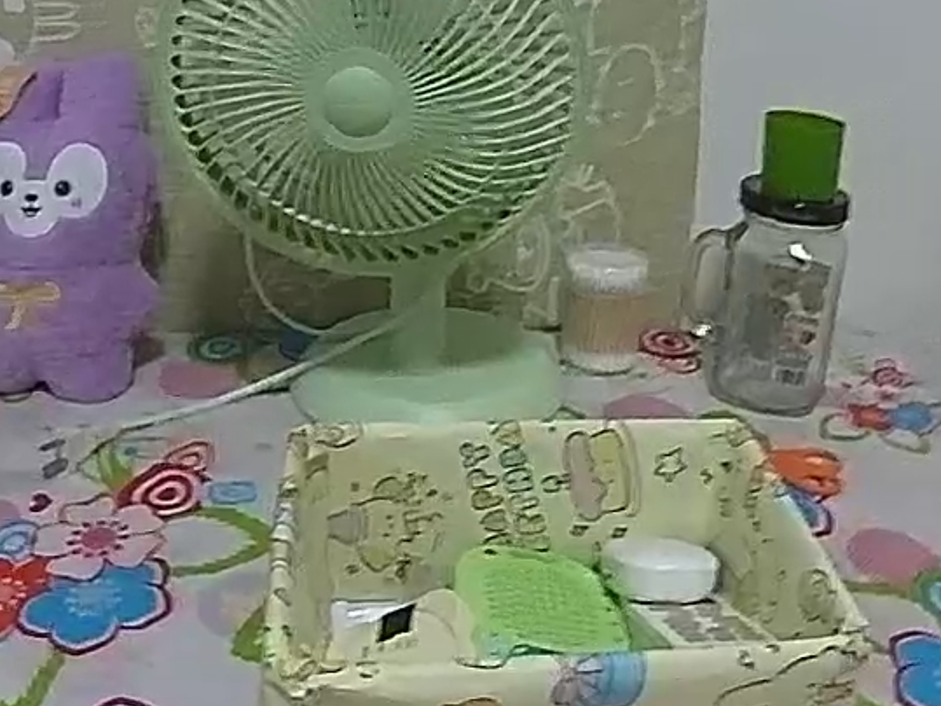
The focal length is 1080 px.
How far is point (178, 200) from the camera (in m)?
0.75
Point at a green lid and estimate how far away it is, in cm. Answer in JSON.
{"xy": [800, 137], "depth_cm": 58.5}
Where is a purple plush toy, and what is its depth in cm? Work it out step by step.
Pixel: (61, 161)
Edge pixels: (55, 393), (65, 63)
Apparent span = √((65 - 55)² + (393 - 63)²) = 330 px
Real span ≈ 22.3 cm
Distance = focal length × real span / apparent span = 1080 × 22.3 / 330 = 73.0 cm
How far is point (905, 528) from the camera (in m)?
0.53
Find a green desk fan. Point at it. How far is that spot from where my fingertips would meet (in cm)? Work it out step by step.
Where the fingertips would meet: at (328, 691), depth ≈ 13.1 cm
Green desk fan: at (364, 42), depth ≈ 48.9 cm
Forward = object depth - fingertip depth = 48.9 - 13.1 = 35.8 cm
Right of the fingertips ≈ 1.6 cm
Down from the fingertips ≈ -20.9 cm
Total distance = √(forward² + right² + down²) = √(35.8² + 1.6² + (-20.9)²) = 41.5 cm
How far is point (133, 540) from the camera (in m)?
0.55
